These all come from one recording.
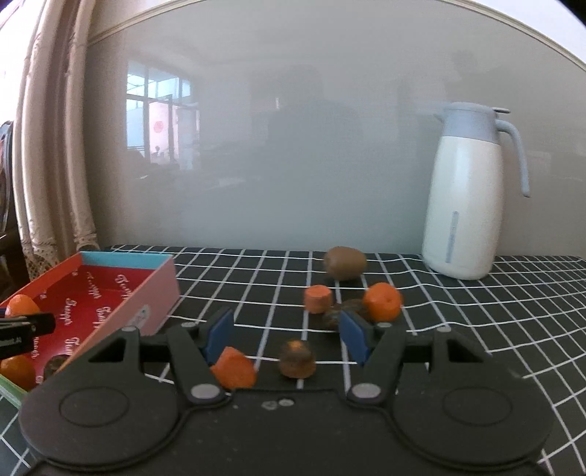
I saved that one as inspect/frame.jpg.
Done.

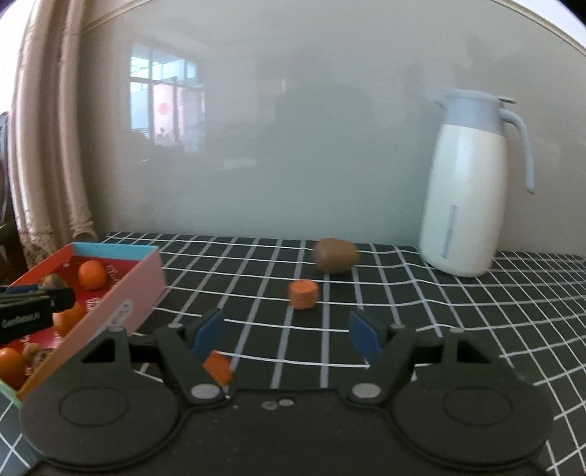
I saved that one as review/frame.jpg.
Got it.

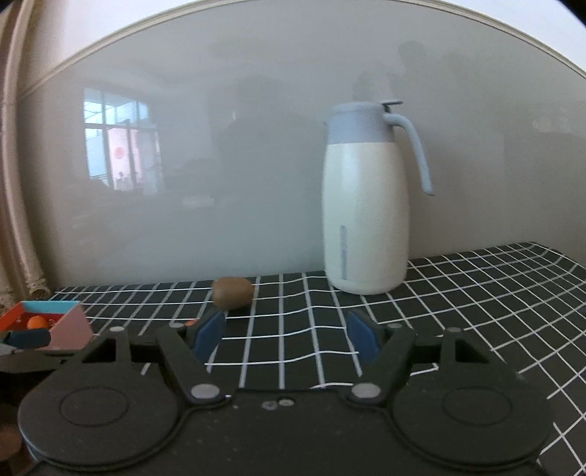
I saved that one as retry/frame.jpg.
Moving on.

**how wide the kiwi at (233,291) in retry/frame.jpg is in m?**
0.058 meters

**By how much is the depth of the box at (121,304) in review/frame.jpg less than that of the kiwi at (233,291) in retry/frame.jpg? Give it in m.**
0.137 meters

